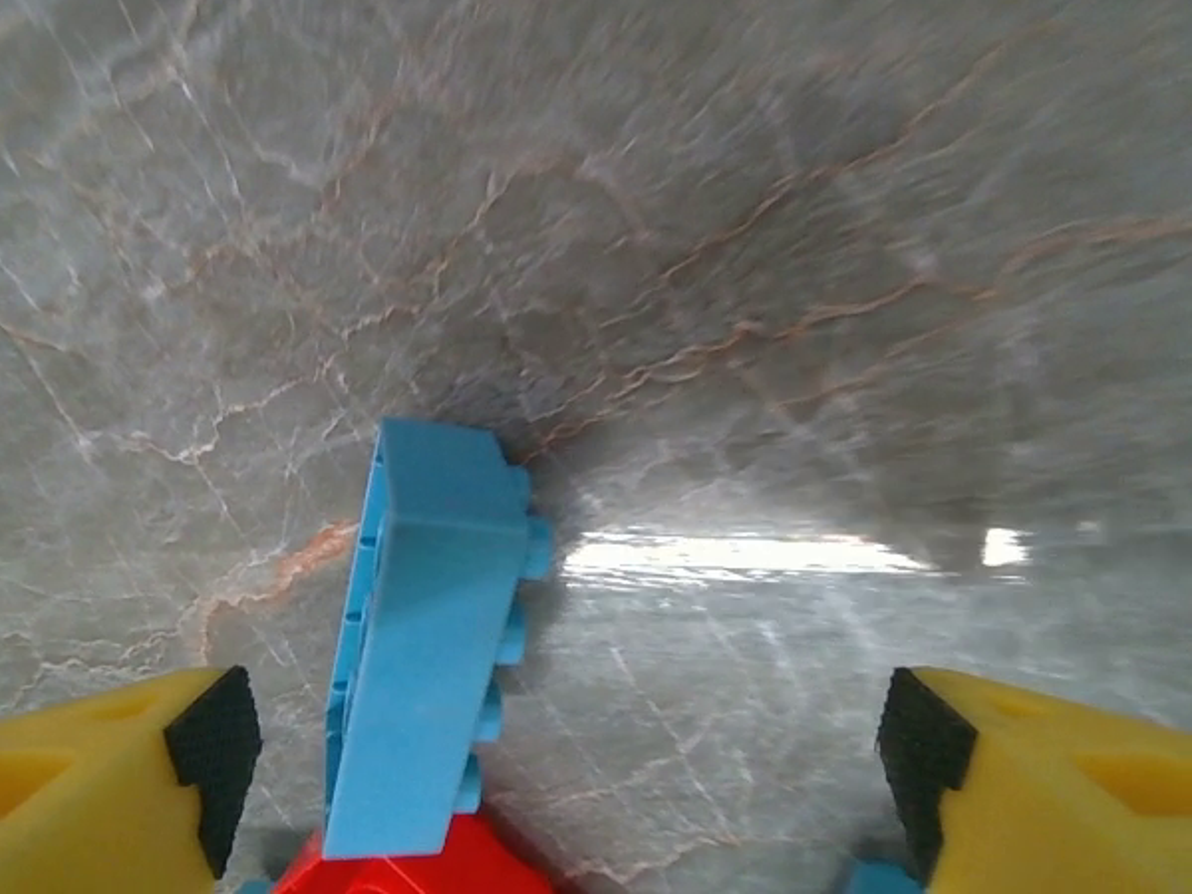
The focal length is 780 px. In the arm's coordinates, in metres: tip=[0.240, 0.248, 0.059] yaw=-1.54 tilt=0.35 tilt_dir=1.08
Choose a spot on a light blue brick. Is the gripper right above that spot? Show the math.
Light blue brick: pixel (428, 658)
Where the gripper would land: (641, 552)
Offset right in the picture ≈ -0.024 m
Offset up in the picture ≈ -0.004 m
Picture right, in the arm's axes = (cos(yaw), sin(yaw)) = (cos(-1.54), sin(-1.54)) = (0.031, -1.000)
Picture up, in the arm's axes = (-sin(yaw), cos(yaw)) = (1.000, 0.031)
Move = offset right × picture right + offset up × picture up = -0.024 × (0.031, -1.000) + (-0.004) × (1.000, 0.031) = (-0.005, 0.024) m
Target = tip + move = (0.240, 0.248) + (-0.005, 0.024) = (0.235, 0.272) m
Distance to move = √((-0.005)² + 0.024²) = 0.025 m
Lined up (within 0.02 m)? 0.025 ≥ 0.02, so no
